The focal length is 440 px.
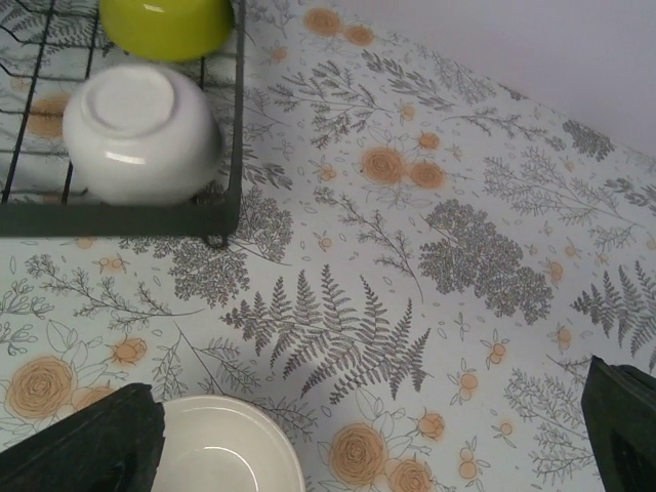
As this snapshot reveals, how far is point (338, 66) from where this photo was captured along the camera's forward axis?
0.438 m

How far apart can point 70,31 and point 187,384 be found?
342 millimetres

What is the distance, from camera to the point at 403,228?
1.225 ft

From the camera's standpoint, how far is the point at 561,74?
0.410 meters

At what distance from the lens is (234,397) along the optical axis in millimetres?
310

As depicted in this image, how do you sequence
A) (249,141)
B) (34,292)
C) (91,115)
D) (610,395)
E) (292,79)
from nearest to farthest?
(610,395) < (91,115) < (34,292) < (249,141) < (292,79)

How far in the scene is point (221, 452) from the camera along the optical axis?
29.5 cm

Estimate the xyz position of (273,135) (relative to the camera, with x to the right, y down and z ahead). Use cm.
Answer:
(-4.8, -9.8, 39.7)

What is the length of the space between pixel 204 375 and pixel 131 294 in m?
0.081

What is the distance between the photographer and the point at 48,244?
0.340m

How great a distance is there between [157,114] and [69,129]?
5.9 centimetres

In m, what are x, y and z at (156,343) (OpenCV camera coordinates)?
(-0.120, 0.069, 0.319)

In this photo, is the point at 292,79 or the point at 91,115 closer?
the point at 91,115

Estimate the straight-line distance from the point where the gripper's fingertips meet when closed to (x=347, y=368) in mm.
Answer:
236

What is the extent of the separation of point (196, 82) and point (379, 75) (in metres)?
0.175

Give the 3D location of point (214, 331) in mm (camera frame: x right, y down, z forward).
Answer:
(-81, 62, 326)

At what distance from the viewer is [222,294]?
0.337 meters

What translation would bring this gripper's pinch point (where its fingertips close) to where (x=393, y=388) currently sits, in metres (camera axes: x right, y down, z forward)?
(0.039, 0.071, 0.226)

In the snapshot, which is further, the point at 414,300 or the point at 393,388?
the point at 414,300

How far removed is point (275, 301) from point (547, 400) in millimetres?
224

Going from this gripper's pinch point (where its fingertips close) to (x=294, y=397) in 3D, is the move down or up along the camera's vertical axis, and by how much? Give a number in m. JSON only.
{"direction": "down", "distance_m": 0.072}

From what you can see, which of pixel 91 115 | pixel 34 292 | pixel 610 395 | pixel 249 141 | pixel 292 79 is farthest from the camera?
pixel 292 79

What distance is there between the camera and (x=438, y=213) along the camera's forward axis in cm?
38.2

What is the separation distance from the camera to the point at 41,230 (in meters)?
0.333

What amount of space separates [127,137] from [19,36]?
21.7cm

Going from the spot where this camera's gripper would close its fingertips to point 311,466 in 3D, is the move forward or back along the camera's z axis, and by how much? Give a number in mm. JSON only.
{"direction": "forward", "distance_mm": 201}

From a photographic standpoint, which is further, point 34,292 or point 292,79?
point 292,79
